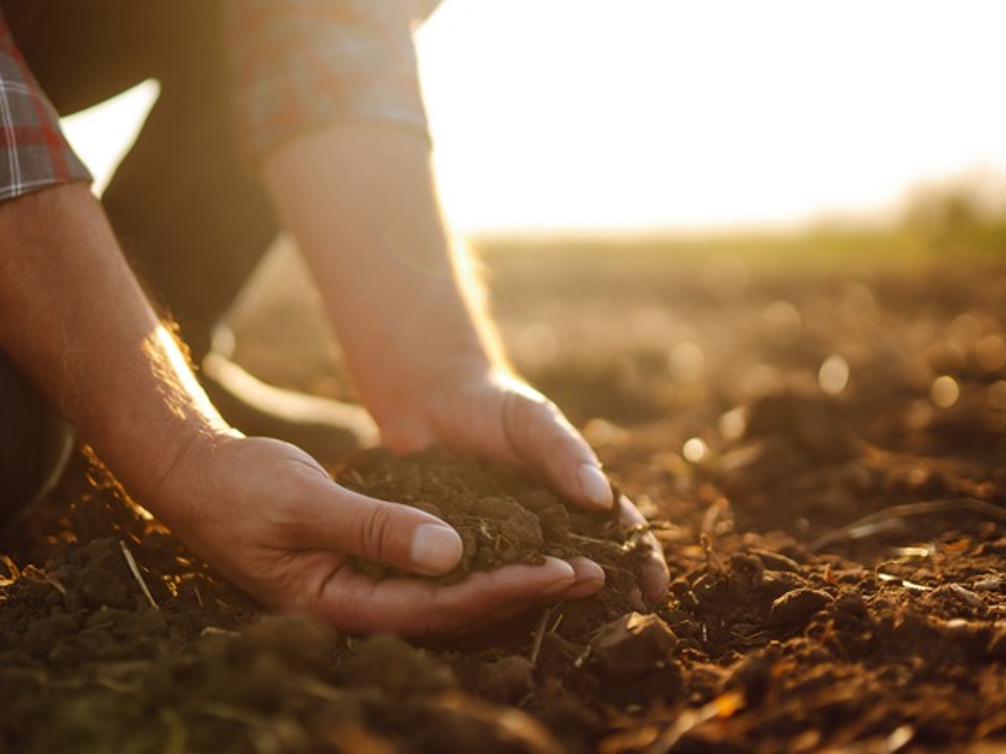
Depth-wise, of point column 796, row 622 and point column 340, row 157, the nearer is point column 796, row 622.
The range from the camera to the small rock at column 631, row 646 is 481 millimeters.
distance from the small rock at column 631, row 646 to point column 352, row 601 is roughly 115 millimeters
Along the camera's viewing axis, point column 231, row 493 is 507 millimeters out.
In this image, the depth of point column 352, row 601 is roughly 506 millimeters.
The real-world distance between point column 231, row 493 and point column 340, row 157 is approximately 252 millimeters.
